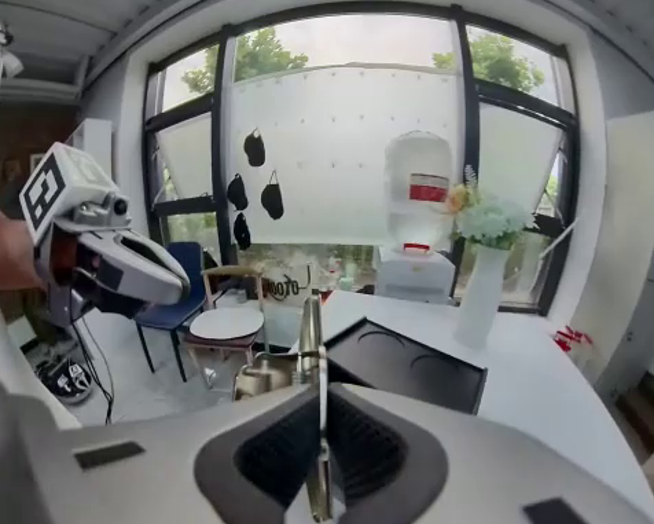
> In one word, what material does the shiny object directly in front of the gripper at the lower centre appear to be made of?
Metal
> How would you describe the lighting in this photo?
The scene is brightly lit by daylight coming through the large windows.
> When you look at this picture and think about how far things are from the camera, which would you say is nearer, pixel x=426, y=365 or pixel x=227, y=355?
pixel x=426, y=365
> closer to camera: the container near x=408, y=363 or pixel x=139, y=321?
the container near x=408, y=363
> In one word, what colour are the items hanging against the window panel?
Black
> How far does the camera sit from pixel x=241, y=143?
1.39 m
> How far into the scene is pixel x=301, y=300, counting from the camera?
1.35 m
